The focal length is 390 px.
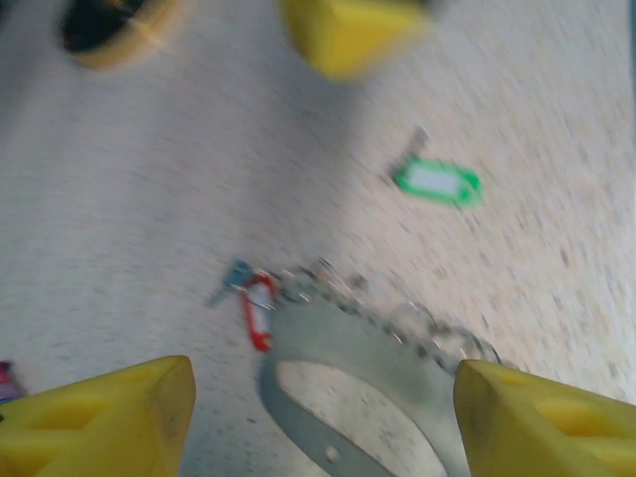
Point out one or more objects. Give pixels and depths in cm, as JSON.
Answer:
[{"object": "table", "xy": [119, 198], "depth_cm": 32.6}, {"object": "green-tagged key", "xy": [437, 183], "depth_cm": 23.2}, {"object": "red-tagged key", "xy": [258, 311], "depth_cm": 24.5}]

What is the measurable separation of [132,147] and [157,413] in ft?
1.048

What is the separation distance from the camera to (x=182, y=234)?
28.9 cm

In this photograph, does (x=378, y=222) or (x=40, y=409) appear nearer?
(x=40, y=409)

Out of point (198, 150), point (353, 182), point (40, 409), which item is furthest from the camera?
point (198, 150)

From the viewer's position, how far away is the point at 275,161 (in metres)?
0.281

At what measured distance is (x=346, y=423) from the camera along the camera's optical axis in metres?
0.206

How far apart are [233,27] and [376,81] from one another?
0.162m

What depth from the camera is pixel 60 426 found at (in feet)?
0.229

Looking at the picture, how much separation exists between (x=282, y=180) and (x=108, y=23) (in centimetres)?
28.3

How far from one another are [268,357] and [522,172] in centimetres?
18.2

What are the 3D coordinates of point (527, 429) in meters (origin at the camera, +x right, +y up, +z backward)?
(0.034, -0.031, -0.062)

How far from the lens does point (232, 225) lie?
276mm

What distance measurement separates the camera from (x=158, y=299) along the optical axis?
0.910 ft

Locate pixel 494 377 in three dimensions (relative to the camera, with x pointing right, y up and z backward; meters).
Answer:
(0.036, -0.029, -0.079)

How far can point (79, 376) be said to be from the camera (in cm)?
28.0

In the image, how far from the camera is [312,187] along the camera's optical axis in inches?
10.34

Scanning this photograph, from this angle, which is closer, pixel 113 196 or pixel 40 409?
pixel 40 409
